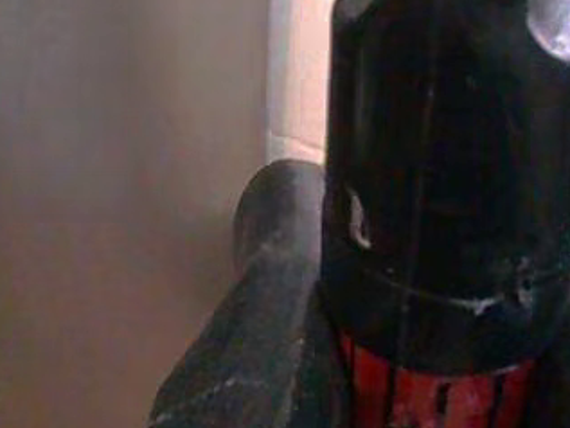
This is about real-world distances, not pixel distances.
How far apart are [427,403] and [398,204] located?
2.2cm

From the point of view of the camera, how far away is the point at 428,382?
0.220ft

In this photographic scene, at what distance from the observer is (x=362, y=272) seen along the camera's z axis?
6.4cm

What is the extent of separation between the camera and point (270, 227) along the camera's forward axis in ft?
0.271

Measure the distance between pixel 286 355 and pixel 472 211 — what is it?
2.1 centimetres

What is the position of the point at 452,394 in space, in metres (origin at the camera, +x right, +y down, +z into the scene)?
(0.016, 0.017, 0.068)

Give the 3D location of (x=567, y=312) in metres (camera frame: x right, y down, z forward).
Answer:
(0.027, 0.009, 0.067)

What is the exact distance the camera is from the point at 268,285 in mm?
72

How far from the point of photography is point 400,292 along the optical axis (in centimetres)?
6.3

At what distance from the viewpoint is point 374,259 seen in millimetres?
63

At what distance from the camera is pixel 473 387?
6.7cm

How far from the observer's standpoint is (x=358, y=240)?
63 mm

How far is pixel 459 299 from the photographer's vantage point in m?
0.061

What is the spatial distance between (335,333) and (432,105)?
0.026 m

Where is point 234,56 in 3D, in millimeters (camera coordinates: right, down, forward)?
(-55, -169, 788)
